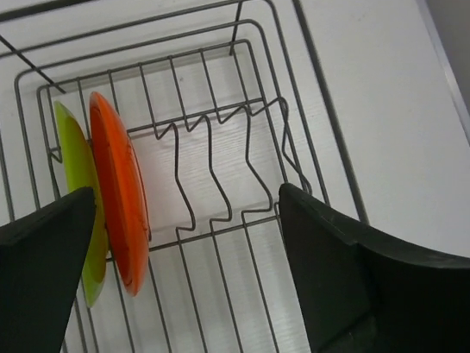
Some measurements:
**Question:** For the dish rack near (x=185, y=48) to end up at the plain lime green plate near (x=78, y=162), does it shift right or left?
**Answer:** Left

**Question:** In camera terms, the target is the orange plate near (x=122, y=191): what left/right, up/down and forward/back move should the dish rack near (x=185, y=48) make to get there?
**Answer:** 2.9 cm to the left, 12.6 cm down and 16.3 cm back

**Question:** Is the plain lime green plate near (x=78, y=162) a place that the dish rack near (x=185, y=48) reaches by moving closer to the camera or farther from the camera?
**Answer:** Closer

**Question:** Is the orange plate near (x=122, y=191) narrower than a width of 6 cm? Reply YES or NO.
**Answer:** YES

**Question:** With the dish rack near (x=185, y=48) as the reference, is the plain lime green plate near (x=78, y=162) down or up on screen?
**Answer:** Down

